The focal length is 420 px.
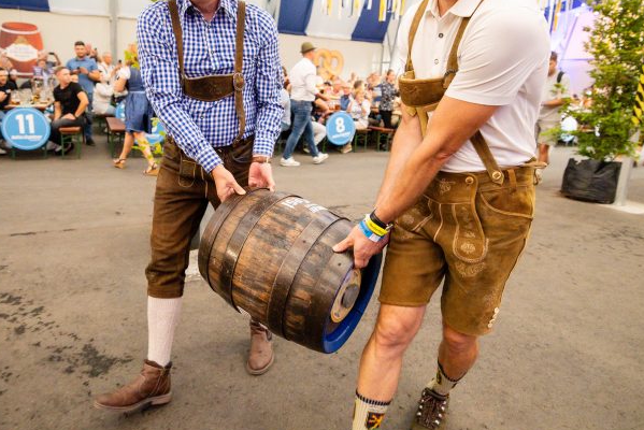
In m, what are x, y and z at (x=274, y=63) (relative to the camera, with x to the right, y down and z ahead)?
(-0.25, -0.78, 2.12)

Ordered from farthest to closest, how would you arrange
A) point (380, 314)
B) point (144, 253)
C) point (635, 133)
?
1. point (635, 133)
2. point (144, 253)
3. point (380, 314)

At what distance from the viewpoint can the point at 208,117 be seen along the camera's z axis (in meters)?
1.95

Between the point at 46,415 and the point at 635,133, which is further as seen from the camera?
the point at 635,133

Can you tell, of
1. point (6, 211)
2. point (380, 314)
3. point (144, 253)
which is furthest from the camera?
point (6, 211)

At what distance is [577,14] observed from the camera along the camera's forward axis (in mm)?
17595

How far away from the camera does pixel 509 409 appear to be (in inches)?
88.3

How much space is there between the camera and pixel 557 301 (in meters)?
3.35

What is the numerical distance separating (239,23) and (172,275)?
1.22 m

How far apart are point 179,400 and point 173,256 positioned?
72 cm

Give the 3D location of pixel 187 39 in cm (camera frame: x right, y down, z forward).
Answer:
(-61, -80, 183)

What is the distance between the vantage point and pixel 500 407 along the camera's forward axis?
2.24m

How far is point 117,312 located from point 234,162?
142 centimetres

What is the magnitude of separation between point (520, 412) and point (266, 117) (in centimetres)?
193

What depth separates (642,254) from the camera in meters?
4.49

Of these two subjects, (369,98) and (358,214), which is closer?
(358,214)

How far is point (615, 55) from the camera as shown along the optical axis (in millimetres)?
5925

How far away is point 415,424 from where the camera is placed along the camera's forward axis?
6.56ft

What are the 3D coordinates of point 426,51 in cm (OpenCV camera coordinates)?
(39, -62, 158)

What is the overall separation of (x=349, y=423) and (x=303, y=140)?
7.93 meters

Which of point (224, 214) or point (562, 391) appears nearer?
point (224, 214)

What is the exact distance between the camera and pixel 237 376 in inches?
90.0

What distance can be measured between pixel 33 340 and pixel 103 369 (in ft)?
1.76
